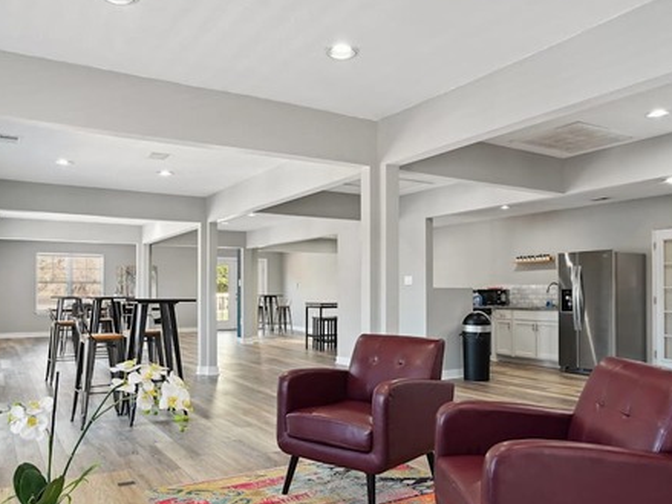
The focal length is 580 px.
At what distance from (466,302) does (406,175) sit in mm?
2898

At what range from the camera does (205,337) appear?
7.82m

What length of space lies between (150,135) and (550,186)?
13.1 feet

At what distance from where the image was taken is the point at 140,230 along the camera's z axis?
39.3 feet

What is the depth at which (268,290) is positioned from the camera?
16.2 meters

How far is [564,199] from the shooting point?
7.14 metres

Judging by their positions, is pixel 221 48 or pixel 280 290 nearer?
pixel 221 48

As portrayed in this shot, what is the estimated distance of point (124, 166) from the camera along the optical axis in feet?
20.0

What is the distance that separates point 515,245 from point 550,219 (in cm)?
75

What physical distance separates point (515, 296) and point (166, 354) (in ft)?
19.4

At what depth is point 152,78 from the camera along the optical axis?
374 cm

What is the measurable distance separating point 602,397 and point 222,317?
13778 millimetres

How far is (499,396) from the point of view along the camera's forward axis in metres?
6.02

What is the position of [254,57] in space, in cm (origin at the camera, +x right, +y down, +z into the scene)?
(-48, -115, 345)

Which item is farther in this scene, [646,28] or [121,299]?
[121,299]

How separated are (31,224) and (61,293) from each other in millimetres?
2374

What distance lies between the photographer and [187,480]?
11.1ft

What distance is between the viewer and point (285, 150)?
4241mm

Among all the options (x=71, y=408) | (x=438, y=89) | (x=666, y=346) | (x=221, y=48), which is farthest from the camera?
(x=666, y=346)

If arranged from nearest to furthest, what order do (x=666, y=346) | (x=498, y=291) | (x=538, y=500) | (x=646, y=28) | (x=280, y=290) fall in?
1. (x=538, y=500)
2. (x=646, y=28)
3. (x=666, y=346)
4. (x=498, y=291)
5. (x=280, y=290)

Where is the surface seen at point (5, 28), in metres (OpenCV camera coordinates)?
(-1.73, -1.16, 3.05)

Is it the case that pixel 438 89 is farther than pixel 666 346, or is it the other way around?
pixel 666 346

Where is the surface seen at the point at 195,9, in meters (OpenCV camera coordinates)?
(-0.69, -1.18, 2.86)
